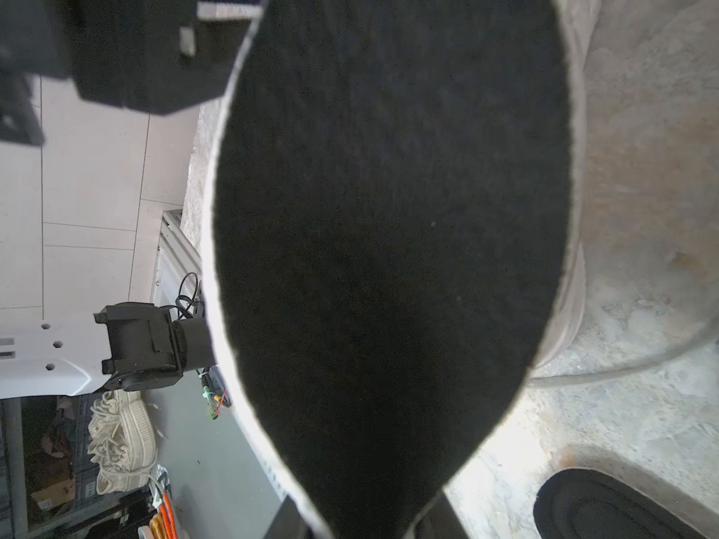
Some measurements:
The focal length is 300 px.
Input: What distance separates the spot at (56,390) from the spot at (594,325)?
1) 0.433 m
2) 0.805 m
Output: 1) 0.433 m
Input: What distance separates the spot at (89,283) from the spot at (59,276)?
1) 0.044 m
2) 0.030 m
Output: 1) 0.044 m
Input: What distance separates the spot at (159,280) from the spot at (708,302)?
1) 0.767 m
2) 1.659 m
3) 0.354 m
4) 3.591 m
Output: 1) 0.767 m
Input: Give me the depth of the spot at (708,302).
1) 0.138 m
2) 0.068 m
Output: 1) 0.138 m
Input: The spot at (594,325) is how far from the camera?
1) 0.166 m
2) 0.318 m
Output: 1) 0.166 m
